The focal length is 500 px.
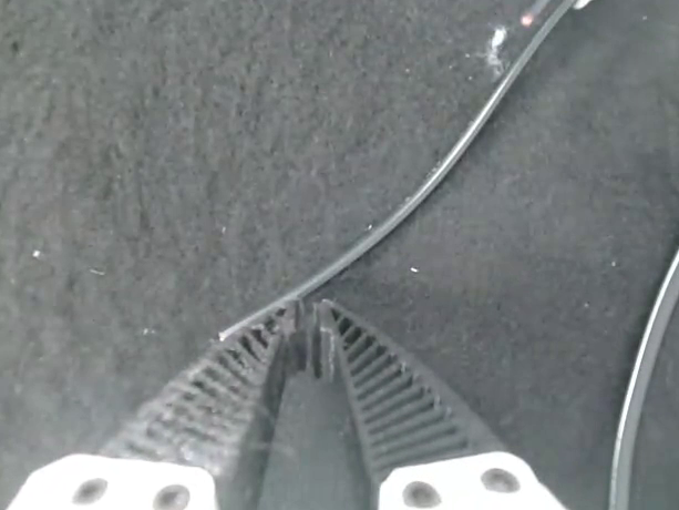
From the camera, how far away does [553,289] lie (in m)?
0.139

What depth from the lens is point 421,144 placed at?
0.140 metres

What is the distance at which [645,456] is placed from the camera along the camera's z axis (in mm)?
133

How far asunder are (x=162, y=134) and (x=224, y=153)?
1.8 cm

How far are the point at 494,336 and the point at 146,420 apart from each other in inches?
3.57

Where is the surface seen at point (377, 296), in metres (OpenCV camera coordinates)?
(0.010, 0.012, 0.139)

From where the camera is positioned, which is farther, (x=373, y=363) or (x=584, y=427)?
(x=584, y=427)

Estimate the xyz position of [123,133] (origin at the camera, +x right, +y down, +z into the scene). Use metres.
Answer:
(-0.061, -0.034, 0.142)

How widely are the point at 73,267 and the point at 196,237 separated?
35mm

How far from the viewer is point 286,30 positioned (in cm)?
14.2

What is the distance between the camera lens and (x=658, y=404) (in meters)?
0.134

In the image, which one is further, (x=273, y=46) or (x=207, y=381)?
(x=273, y=46)

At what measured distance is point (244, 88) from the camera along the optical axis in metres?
0.142

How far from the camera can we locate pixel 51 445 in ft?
0.454

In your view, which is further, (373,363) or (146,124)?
(146,124)

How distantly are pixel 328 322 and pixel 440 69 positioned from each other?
0.078 m

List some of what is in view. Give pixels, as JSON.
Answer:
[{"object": "thin black cable", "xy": [431, 184]}]

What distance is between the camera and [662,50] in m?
0.141
